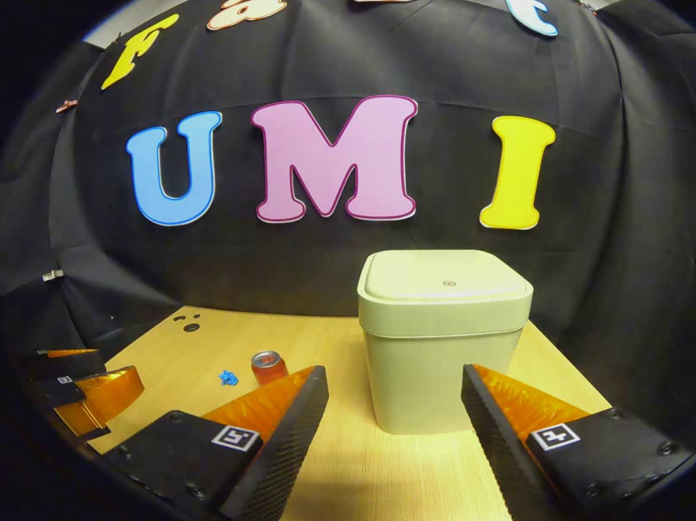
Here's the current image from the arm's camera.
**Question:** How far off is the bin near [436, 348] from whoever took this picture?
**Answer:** roughly 262 mm

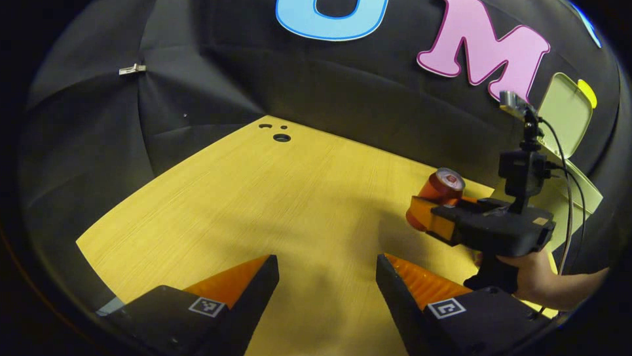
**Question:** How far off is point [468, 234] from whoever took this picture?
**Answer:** roughly 155 mm

